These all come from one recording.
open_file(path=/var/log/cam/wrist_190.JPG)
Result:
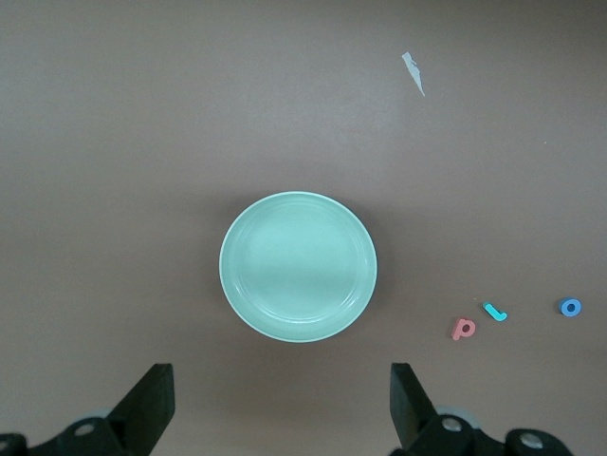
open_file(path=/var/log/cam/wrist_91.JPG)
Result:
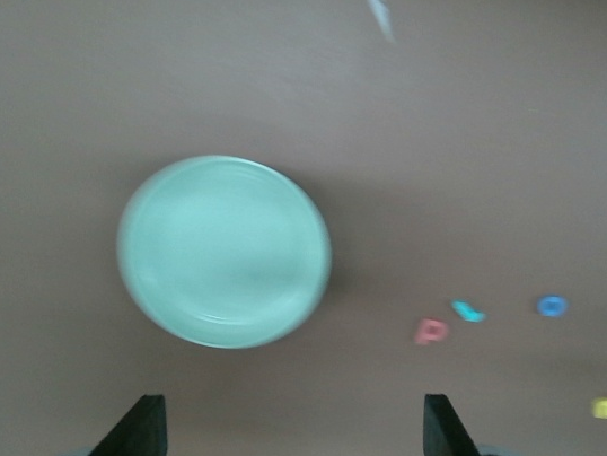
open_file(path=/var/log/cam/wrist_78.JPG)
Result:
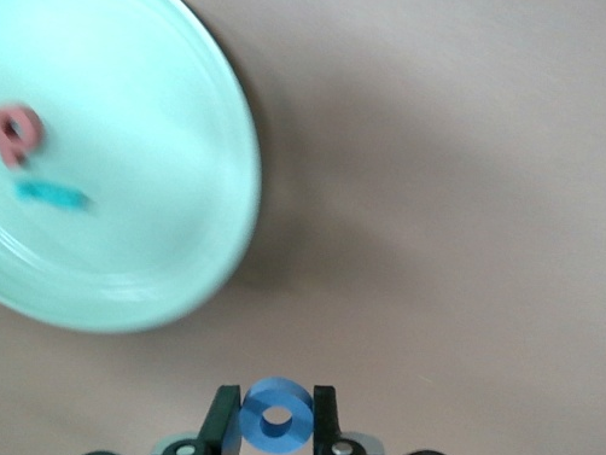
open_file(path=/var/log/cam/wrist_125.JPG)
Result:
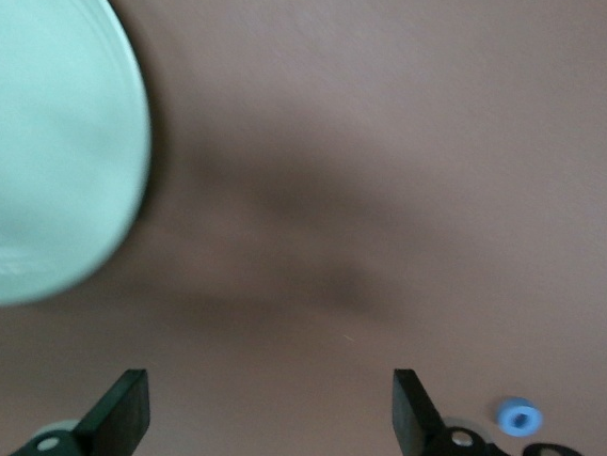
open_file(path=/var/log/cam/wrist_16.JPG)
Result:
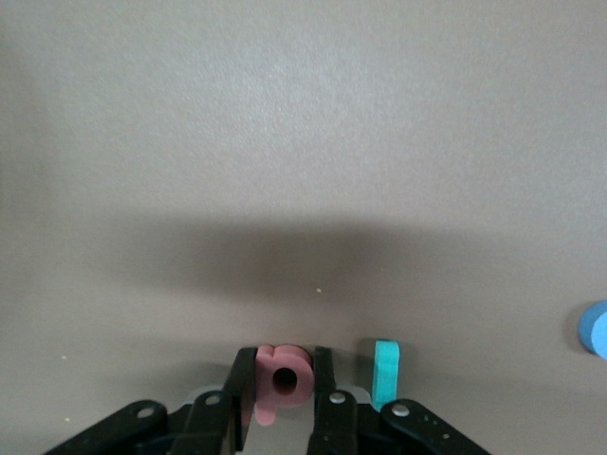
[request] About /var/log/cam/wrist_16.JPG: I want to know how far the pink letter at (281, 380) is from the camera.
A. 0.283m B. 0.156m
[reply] B
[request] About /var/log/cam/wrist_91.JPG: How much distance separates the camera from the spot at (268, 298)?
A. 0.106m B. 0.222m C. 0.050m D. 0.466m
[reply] D
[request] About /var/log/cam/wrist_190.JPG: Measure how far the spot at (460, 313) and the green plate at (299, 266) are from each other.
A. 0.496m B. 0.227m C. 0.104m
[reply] B
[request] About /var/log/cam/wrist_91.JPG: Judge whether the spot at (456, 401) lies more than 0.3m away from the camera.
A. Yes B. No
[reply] A
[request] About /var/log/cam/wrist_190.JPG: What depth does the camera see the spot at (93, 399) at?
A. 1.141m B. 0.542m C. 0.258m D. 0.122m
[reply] B
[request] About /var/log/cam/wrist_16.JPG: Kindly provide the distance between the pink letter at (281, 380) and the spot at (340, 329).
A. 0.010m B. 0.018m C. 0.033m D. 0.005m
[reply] C
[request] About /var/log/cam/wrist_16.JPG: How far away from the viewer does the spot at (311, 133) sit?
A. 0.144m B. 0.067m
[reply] A
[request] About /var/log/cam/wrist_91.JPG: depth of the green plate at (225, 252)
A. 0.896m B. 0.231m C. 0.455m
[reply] C
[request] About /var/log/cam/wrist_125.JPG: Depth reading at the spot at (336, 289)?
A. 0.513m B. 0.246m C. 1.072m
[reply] B
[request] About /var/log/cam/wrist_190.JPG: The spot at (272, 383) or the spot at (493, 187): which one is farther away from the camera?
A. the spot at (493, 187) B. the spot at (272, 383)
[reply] B
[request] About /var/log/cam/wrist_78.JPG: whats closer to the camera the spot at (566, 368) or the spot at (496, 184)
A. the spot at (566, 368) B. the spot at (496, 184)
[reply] B
